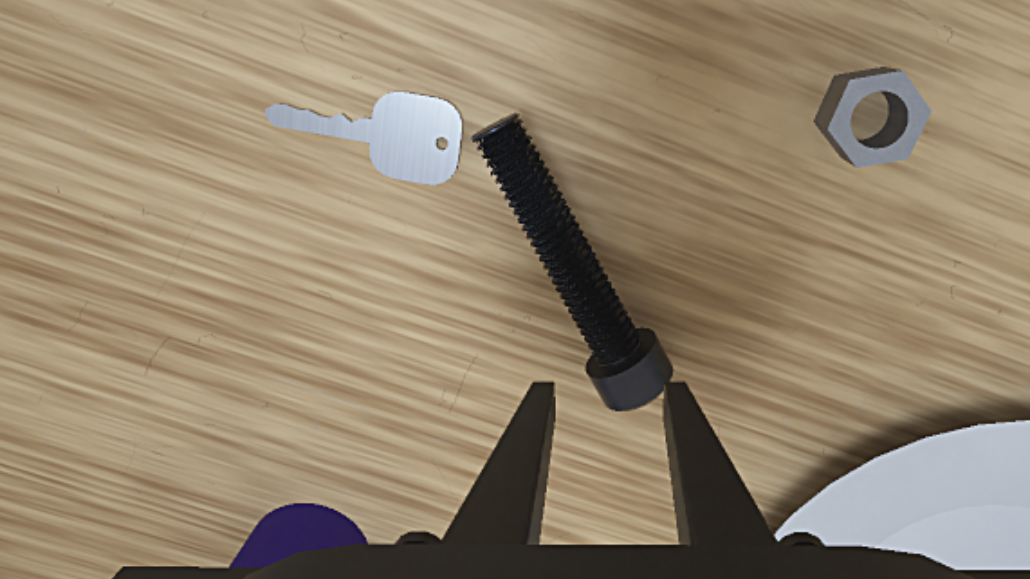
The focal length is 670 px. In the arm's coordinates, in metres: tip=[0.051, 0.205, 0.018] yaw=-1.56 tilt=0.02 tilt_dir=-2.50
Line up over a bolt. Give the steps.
Bolt: at (576, 273)
Spot straight below the gripper: (605, 216)
Error right in the picture ≈ -0.008 m
Error up in the picture ≈ -0.012 m
Picture right, in the arm's axes = (cos(yaw), sin(yaw)) = (cos(-1.56), sin(-1.56)) = (0.011, -1.000)
Picture up, in the arm's axes = (-sin(yaw), cos(yaw)) = (1.000, 0.011)
Move = error right · picture right + error up · picture up = -0.008 · (0.011, -1.000) + (-0.012) · (1.000, 0.011) = (-0.012, 0.008) m
Target = tip + move = (0.051, 0.205) + (-0.012, 0.008) = (0.039, 0.213) m
Length of the move = √((-0.012)² + 0.008²) = 0.014 m
Lined up before the move (within 0.02 m)? 0.014 < 0.02, so yes
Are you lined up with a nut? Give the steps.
Nut: at (892, 132)
Spot straight below the gripper: (605, 216)
Error right in the picture ≈ 0.084 m
Error up in the picture ≈ 0.027 m
Picture right, in the arm's axes = (cos(yaw), sin(yaw)) = (cos(-1.56), sin(-1.56)) = (0.011, -1.000)
Picture up, in the arm's axes = (-sin(yaw), cos(yaw)) = (1.000, 0.011)
Move = error right · picture right + error up · picture up = 0.084 · (0.011, -1.000) + 0.027 · (1.000, 0.011) = (0.028, -0.084) m
Target = tip + move = (0.051, 0.205) + (0.028, -0.084) = (0.079, 0.121) m
Length of the move = √(0.028² + (-0.084)²) = 0.089 m
Lined up (within 0.02 m)? 0.089 ≥ 0.02, so no
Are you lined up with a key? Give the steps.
Key: at (392, 134)
Spot straight below the gripper: (605, 216)
Error right in the picture ≈ -0.064 m
Error up in the picture ≈ 0.027 m
Picture right, in the arm's axes = (cos(yaw), sin(yaw)) = (cos(-1.56), sin(-1.56)) = (0.011, -1.000)
Picture up, in the arm's axes = (-sin(yaw), cos(yaw)) = (1.000, 0.011)
Move = error right · picture right + error up · picture up = -0.064 · (0.011, -1.000) + 0.027 · (1.000, 0.011) = (0.026, 0.064) m
Target = tip + move = (0.051, 0.205) + (0.026, 0.064) = (0.077, 0.269) m
Length of the move = √(0.026² + 0.064²) = 0.069 m
Lined up (within 0.02 m)? 0.069 ≥ 0.02, so no
